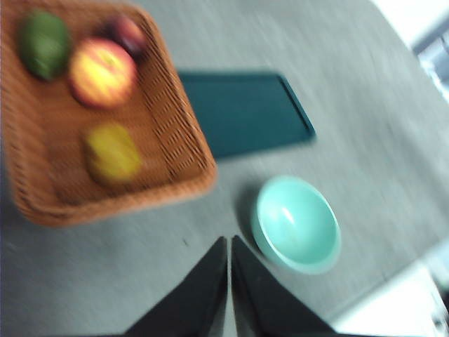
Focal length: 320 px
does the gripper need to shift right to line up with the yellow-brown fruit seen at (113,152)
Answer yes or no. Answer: No.
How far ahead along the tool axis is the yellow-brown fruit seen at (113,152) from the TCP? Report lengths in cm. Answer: 20.9cm.
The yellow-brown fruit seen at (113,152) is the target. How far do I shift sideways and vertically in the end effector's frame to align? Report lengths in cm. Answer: Left 12.1cm and down 2.9cm.
